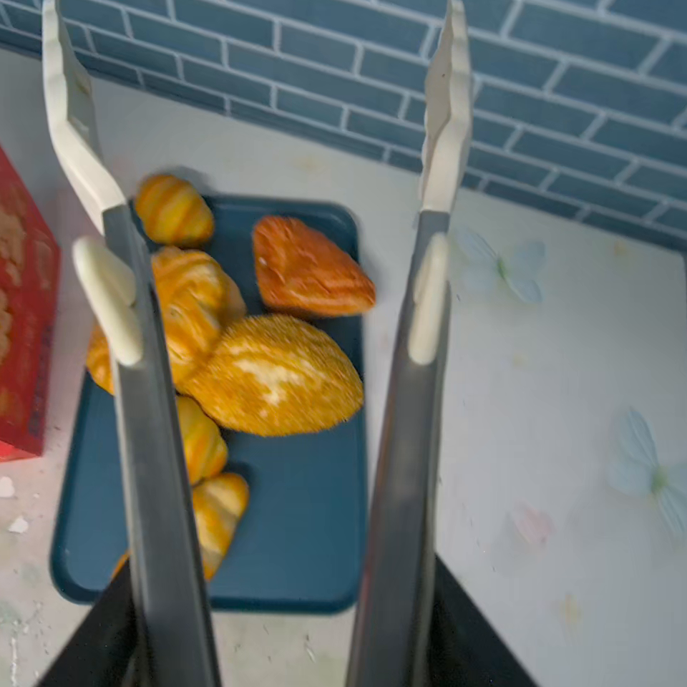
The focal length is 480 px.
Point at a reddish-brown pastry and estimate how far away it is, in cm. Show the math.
Pixel: (312, 281)
Opposite edges: (255, 266), (359, 266)
Span in the image = 359 − 255 = 104 px
Actual span ≈ 10.7 cm
Distance from the camera = focal length × actual span ÷ span in the image = 480 × 10.7 ÷ 104 = 49.4 cm
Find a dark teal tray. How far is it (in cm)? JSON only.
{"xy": [293, 564], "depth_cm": 42.2}
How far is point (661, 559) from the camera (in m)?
0.45
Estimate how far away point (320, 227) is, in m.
0.56
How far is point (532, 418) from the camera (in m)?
0.49
